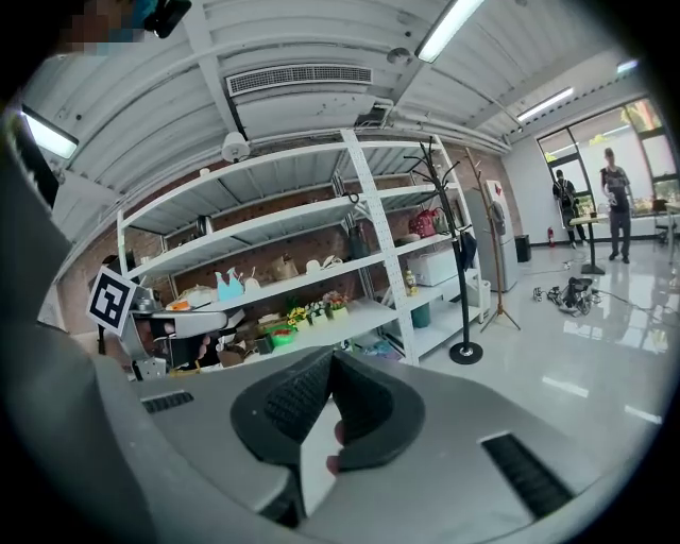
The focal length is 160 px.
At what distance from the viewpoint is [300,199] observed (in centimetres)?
153.3

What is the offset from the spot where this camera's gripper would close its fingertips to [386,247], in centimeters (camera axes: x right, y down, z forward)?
(33.8, -20.9, 93.9)

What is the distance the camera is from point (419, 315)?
54.85 inches

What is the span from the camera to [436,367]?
1086mm

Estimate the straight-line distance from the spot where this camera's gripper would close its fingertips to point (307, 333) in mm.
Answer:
1140

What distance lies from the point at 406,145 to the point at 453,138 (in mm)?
1942

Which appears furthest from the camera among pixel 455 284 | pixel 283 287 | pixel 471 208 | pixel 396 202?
pixel 471 208

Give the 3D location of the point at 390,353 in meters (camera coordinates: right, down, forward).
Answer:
(0.432, 0.674, 1.177)

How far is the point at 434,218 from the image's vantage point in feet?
4.381

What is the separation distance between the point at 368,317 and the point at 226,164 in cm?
209.5

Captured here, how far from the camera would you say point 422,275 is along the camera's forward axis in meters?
1.315

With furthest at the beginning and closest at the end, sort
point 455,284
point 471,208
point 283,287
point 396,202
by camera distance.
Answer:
point 471,208, point 396,202, point 455,284, point 283,287

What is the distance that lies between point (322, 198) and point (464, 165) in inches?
109.77

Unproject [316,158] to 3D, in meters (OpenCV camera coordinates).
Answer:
(-0.159, -0.845, 1.068)

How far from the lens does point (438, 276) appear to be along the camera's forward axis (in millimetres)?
1244

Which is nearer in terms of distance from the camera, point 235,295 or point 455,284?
point 235,295

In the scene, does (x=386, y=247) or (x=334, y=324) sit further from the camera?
(x=334, y=324)

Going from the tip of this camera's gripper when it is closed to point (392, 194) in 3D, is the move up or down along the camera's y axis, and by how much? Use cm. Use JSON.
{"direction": "up", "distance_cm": 59.4}

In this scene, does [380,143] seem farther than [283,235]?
No

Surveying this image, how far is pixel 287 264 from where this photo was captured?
1181mm

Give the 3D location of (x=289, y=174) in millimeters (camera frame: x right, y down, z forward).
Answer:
(-394, -793, 1188)

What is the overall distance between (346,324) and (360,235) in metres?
0.634

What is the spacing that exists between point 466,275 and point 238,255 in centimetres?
219.9

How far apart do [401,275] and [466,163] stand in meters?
3.028

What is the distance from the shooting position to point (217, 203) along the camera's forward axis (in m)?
1.166

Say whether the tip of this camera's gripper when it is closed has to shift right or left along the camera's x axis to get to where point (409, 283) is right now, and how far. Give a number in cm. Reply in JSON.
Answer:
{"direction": "right", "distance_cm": 58.3}

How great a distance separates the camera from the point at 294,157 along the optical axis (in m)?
0.977
